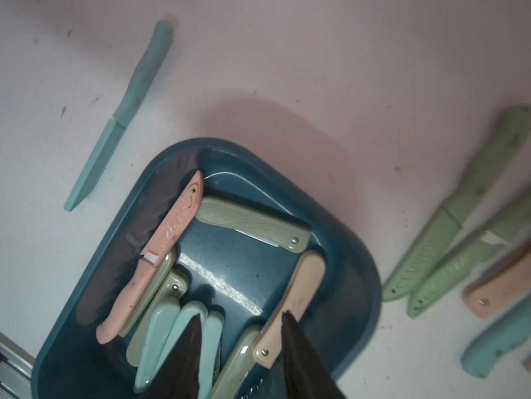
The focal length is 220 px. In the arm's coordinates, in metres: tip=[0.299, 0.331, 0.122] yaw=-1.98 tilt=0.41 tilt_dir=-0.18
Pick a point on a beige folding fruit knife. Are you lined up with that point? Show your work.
Beige folding fruit knife: pixel (301, 287)
Where the gripper would land: (259, 251)
Gap right in the image: about 0.036 m
Gap up in the image: about -0.023 m
Image right, in the arm's axes = (cos(yaw), sin(yaw)) = (cos(-1.98), sin(-1.98)) = (-0.398, -0.917)
Image up, in the arm's axes = (-sin(yaw), cos(yaw)) = (0.917, -0.398)
Move = gap right * image right + gap up * image up = 0.036 * (-0.398, -0.917) + (-0.023) * (0.917, -0.398) = (-0.035, -0.024) m
Target = tip + move = (0.299, 0.331) + (-0.035, -0.024) = (0.264, 0.307) m
Distance to move = sqrt((-0.035)^2 + (-0.024)^2) = 0.042 m
Lined up (within 0.02 m)? 0.042 >= 0.02, so no
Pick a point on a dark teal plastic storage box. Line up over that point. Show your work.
Dark teal plastic storage box: pixel (233, 266)
Where the gripper would land: (259, 251)
Gap right in the image: about -0.024 m
Gap up in the image: about -0.014 m
Image right, in the arm's axes = (cos(yaw), sin(yaw)) = (cos(-1.98), sin(-1.98)) = (-0.398, -0.917)
Image up, in the arm's axes = (-sin(yaw), cos(yaw)) = (0.917, -0.398)
Move = gap right * image right + gap up * image up = -0.024 * (-0.398, -0.917) + (-0.014) * (0.917, -0.398) = (-0.003, 0.028) m
Target = tip + move = (0.299, 0.331) + (-0.003, 0.028) = (0.296, 0.359) m
Distance to move = sqrt((-0.003)^2 + 0.028^2) = 0.028 m
Lined up before moving (within 0.02 m)? 0.028 >= 0.02, so no
